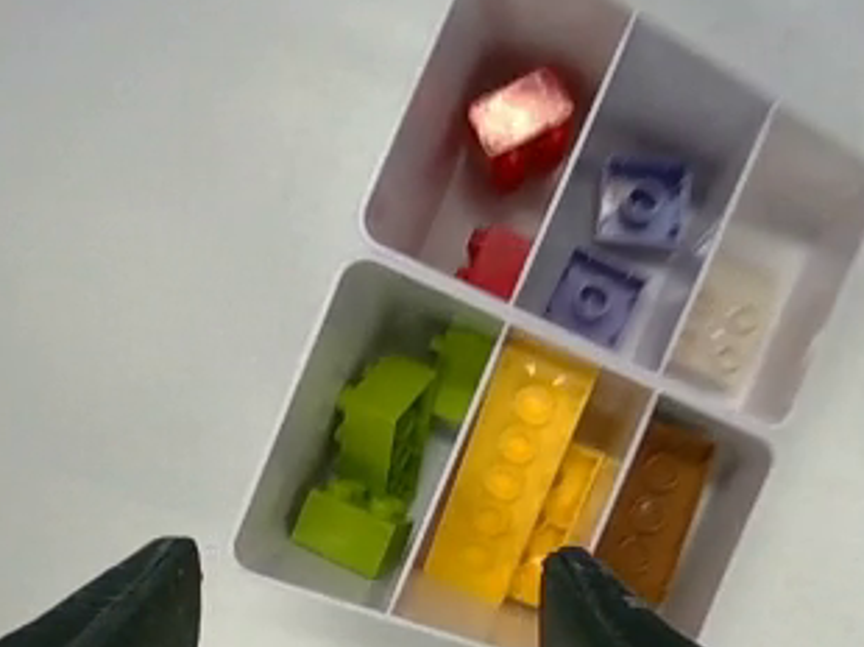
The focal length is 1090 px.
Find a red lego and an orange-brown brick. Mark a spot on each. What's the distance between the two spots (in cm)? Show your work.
Red lego: at (519, 124), depth: about 35.9 cm
Orange-brown brick: at (670, 472), depth: about 39.1 cm
Difference across the image: about 12.9 cm
Depth difference = 39.1 - 35.9 = 3.2 cm
Total distance = sqrt(difference across the image^2 + depth difference^2) = sqrt(12.9^2 + 3.2^2) = 13.3 cm
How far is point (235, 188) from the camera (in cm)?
43.6
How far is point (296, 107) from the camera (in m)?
0.434
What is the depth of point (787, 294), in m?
0.417
